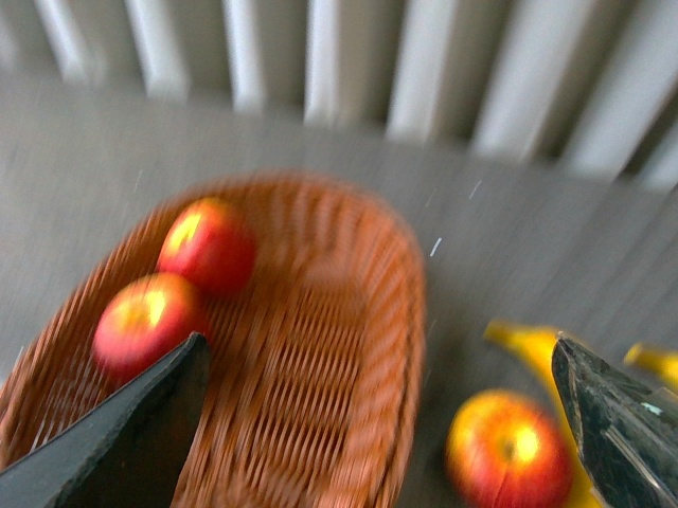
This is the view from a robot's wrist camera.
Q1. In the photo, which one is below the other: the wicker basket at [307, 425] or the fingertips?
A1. In the photo, the wicker basket at [307, 425] is below the fingertips.

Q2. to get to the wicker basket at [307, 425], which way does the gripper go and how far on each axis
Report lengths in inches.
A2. Looks like 1 inch to the left, 7 inches down and 5 inches forward.

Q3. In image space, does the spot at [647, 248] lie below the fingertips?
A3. No.

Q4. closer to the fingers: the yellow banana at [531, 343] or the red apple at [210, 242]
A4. The red apple is nearest.

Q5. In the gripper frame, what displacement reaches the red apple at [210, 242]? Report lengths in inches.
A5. In the end effector's own frame, reaching the red apple at [210, 242] takes a move of 4 inches left, 3 inches down and 8 inches forward.

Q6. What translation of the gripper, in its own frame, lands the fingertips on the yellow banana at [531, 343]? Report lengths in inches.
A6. In the end effector's own frame, reaching the yellow banana at [531, 343] takes a move of 6 inches right, 6 inches down and 7 inches forward.

